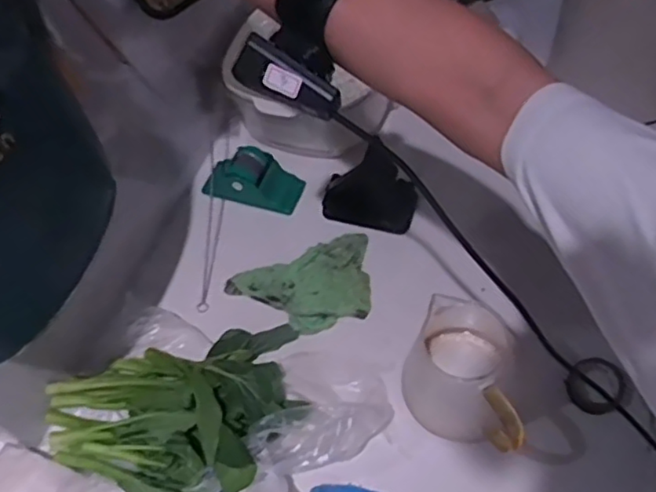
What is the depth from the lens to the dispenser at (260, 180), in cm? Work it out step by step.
Edge pixels: (213, 167), (304, 190)
Real size across the view: about 11.9 cm
Size in the image = sqrt((304 - 213)^2 + (190 - 167)^2) = 94 px
Focal length: about 620 px
Distance = focal length * real size / size in the image = 620 * 11.9 / 94 = 78.5 cm
